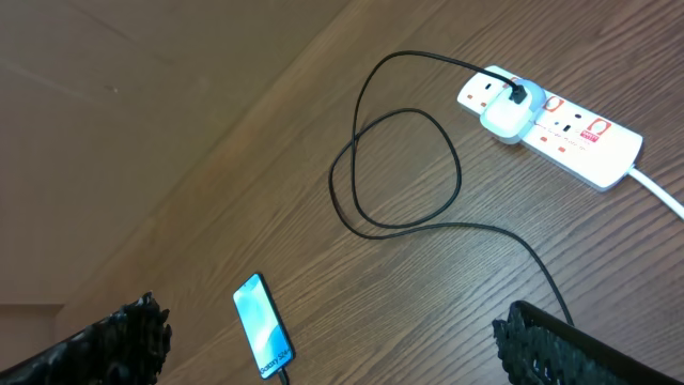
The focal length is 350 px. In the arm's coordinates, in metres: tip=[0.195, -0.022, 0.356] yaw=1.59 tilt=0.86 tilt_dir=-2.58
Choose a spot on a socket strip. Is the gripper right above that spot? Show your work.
Socket strip: pixel (573, 137)
Spot straight below the gripper: (505, 296)
Gap right in the image ~ 0.091 m
Gap up in the image ~ 0.168 m
Image right, in the arm's axes = (cos(yaw), sin(yaw)) = (cos(1.59), sin(1.59)) = (-0.019, 1.000)
Image up, in the arm's axes = (-sin(yaw), cos(yaw)) = (-1.000, -0.019)
Move = gap right * image right + gap up * image up = 0.091 * (-0.019, 1.000) + 0.168 * (-1.000, -0.019) = (-0.170, 0.088) m
New position = tip + move = (0.195, -0.022) + (-0.170, 0.088) = (0.025, 0.066) m
Length of the move = sqrt((-0.170)**2 + 0.088**2) = 0.191 m
Lined up (within 0.02 m)? 0.191 >= 0.02, so no
